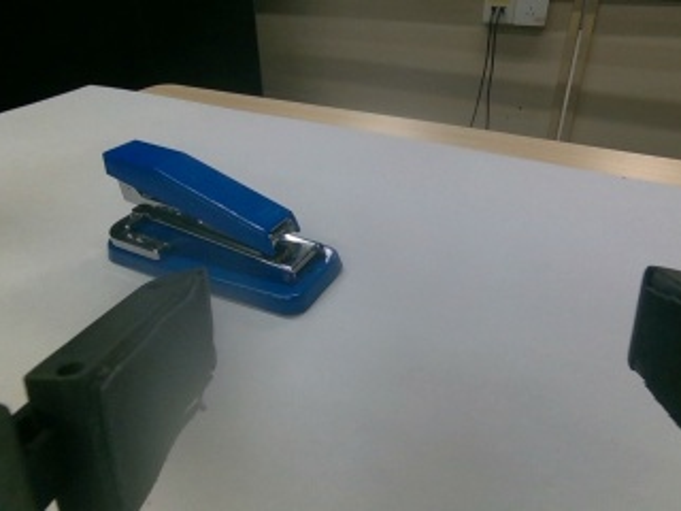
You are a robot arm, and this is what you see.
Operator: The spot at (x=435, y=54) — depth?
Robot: 54.0 inches
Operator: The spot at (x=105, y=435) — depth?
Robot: 2.5 inches
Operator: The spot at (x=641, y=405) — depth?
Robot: 6.6 inches
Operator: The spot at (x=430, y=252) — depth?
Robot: 10.2 inches
